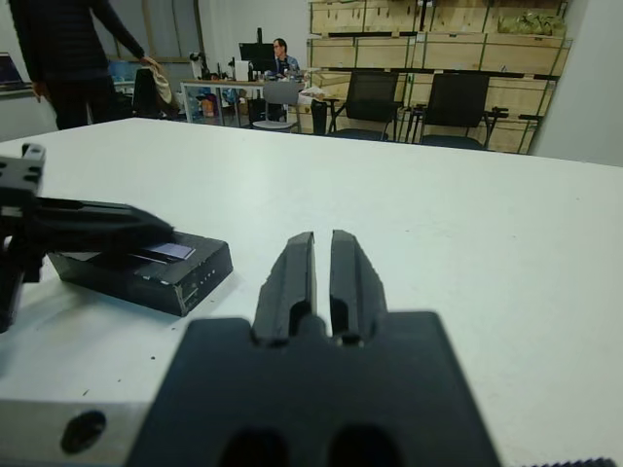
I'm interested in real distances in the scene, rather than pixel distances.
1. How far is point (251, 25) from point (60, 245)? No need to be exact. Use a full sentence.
Measured in 3D, the distance from point (251, 25) to point (60, 245) is 4.4 meters.
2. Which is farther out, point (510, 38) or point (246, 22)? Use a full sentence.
Given point (510, 38) and point (246, 22), the farther one from the lens is point (246, 22).
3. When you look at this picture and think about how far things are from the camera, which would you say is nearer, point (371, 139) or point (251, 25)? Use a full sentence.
Between point (371, 139) and point (251, 25), the lens is nearest to point (371, 139).
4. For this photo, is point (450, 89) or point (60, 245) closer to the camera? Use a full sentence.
In the comparison between point (450, 89) and point (60, 245), the closer to the camera is point (60, 245).
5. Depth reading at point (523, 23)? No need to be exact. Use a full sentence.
The distance from the camera to point (523, 23) is 2.0 meters.
